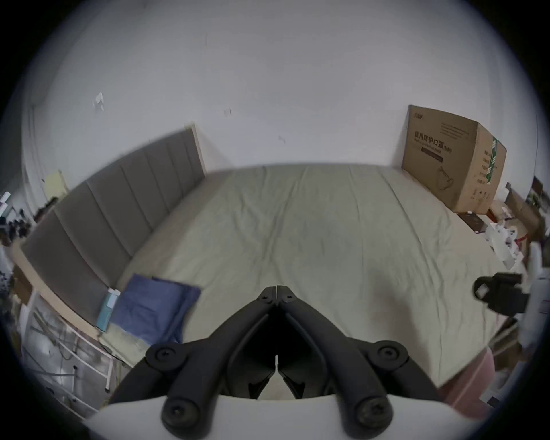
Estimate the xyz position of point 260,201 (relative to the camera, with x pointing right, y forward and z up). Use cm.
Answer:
(-6.2, 66.7, 8.1)

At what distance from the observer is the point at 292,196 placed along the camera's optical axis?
0.675 metres

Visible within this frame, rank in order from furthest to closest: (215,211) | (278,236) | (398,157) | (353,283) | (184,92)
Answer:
1. (398,157)
2. (184,92)
3. (215,211)
4. (278,236)
5. (353,283)

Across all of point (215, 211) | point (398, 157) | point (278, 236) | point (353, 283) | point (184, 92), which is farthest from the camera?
point (398, 157)

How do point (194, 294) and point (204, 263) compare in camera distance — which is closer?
point (194, 294)

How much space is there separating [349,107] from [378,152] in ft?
1.232

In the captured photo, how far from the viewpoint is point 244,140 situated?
0.973 m

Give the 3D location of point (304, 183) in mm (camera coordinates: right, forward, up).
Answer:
(143, 762, 178)

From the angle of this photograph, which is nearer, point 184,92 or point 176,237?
point 176,237

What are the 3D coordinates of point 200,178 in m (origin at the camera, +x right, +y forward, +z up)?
(-0.498, 1.001, 0.282)

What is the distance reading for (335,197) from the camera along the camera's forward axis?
644 millimetres

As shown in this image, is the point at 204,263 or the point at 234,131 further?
the point at 234,131

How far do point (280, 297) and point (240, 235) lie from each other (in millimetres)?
436

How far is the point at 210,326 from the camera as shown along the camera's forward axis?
11.10 inches

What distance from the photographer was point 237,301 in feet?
1.094

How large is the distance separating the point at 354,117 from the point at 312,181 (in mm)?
559

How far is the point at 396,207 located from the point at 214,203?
78.6 cm

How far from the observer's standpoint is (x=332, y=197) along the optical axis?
0.646 metres

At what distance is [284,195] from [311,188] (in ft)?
0.437

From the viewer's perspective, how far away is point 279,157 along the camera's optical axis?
1.032 metres

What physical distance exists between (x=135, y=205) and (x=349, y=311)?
781 mm

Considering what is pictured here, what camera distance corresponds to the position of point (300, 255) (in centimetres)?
42.5

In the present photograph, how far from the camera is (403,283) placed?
30.5cm
